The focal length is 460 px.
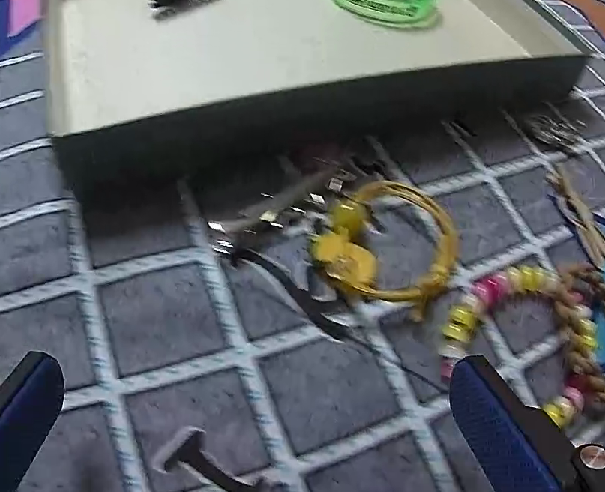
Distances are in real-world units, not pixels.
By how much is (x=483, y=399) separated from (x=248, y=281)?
0.086 meters

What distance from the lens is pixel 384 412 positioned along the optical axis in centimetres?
13.6

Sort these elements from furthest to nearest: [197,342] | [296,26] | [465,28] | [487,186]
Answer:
[465,28], [296,26], [487,186], [197,342]

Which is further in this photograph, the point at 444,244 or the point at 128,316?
the point at 444,244

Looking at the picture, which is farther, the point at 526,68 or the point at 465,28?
the point at 465,28

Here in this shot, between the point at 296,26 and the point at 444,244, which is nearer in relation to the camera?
the point at 444,244

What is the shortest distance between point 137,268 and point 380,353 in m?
0.086

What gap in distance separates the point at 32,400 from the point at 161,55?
0.184 meters

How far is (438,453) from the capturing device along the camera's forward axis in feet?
0.428

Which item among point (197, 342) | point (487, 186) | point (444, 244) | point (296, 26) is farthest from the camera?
point (296, 26)

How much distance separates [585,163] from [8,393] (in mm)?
266

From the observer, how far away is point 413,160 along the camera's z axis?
195 millimetres

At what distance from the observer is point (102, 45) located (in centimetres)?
21.6

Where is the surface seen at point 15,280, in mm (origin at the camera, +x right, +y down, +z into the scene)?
(-101, 13, 141)

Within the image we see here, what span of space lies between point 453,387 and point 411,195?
8.1 centimetres

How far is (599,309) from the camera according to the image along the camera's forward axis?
16.6cm

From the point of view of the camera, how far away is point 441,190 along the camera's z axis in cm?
18.8

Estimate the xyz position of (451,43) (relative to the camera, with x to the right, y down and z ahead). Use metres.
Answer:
(0.093, -0.120, 0.251)

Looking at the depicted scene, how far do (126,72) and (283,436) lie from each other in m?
0.180

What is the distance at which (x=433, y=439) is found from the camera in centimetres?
13.3

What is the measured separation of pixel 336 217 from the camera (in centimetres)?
16.5

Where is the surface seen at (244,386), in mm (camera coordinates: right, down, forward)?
(-17, 43, 136)

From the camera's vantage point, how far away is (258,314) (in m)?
0.148
